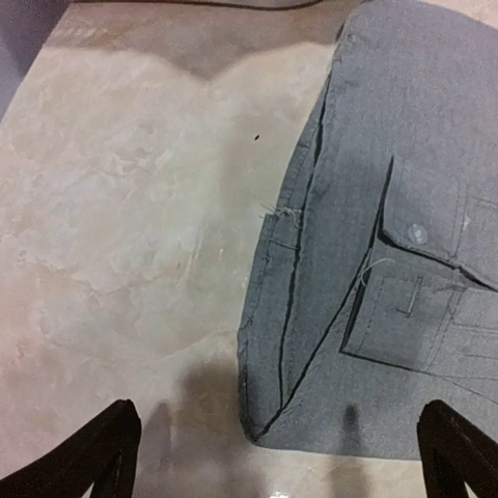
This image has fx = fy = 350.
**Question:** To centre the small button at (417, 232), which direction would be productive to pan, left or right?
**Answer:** Right

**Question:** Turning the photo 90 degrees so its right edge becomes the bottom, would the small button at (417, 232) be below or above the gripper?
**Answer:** Below

